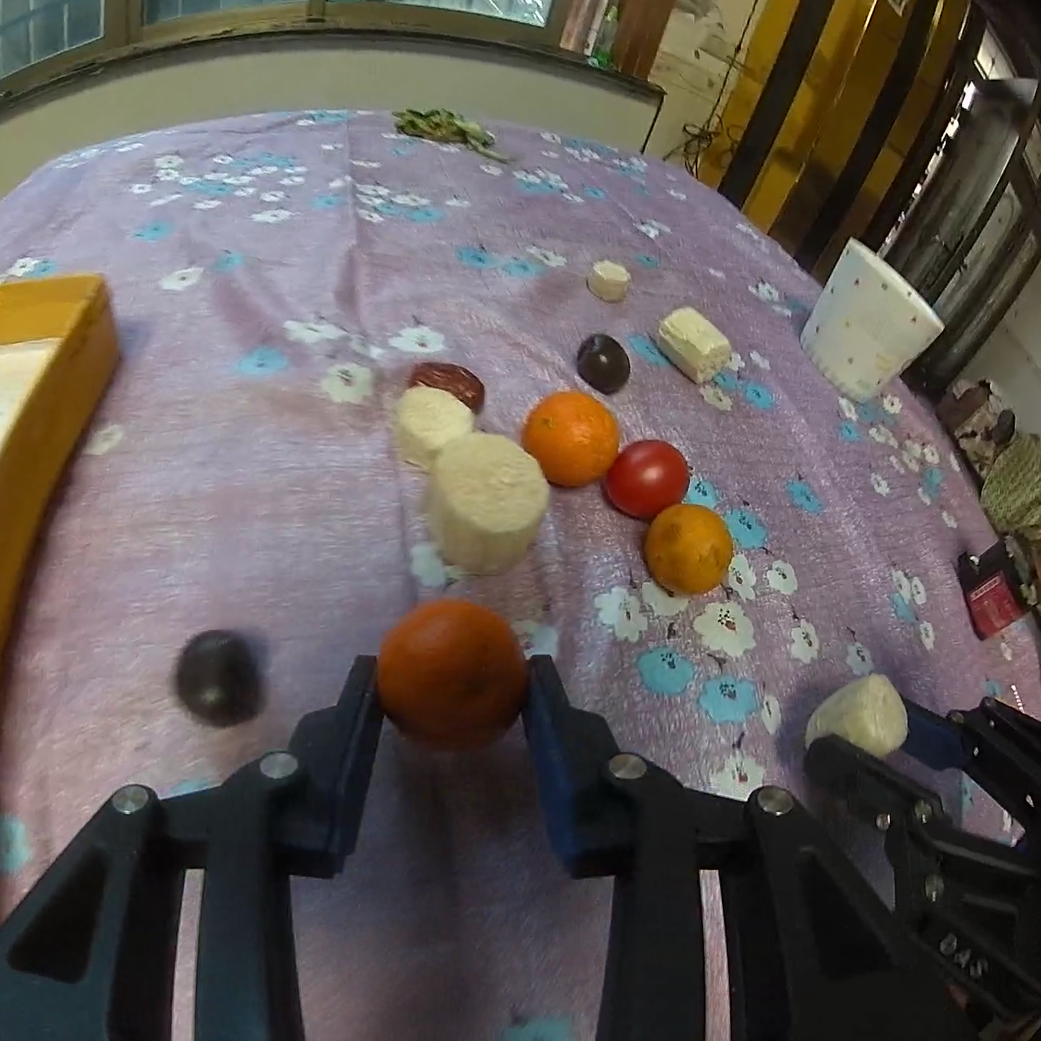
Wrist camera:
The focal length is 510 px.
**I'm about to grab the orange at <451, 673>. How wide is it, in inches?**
About 1.3 inches

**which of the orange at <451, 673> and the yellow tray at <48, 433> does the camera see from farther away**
The yellow tray

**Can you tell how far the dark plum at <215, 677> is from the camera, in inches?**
About 4.5 inches

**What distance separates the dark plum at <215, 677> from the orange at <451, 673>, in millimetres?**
About 61 millimetres

